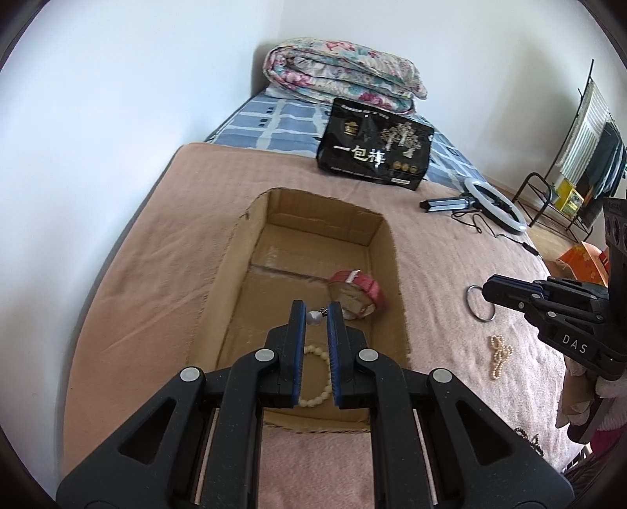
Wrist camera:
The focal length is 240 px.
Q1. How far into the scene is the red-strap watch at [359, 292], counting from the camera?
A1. Approximately 23.2 cm

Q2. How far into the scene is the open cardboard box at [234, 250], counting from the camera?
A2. Approximately 24.0 cm

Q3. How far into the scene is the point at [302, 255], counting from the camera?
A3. Approximately 31.2 cm

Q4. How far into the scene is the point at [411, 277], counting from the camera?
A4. Approximately 33.0 cm

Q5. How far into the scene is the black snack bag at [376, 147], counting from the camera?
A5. Approximately 44.4 cm

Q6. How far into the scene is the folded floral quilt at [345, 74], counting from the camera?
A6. Approximately 84.4 cm

